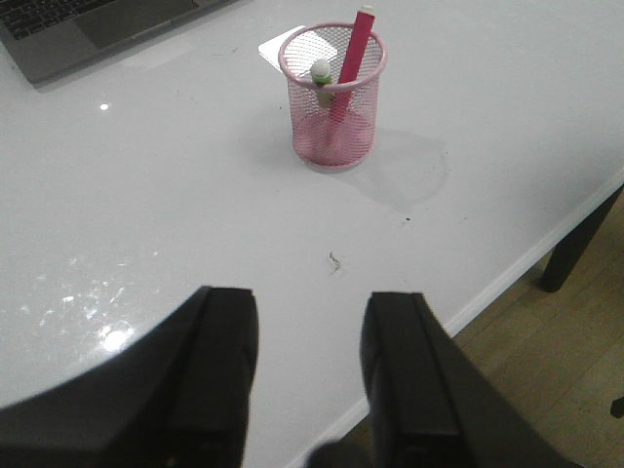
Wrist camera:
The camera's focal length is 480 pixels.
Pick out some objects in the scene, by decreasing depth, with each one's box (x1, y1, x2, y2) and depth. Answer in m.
- laptop: [0, 0, 232, 83], 0.582 m
- pink mesh pen holder: [279, 22, 386, 170], 0.406 m
- red pen: [331, 6, 375, 122], 0.396 m

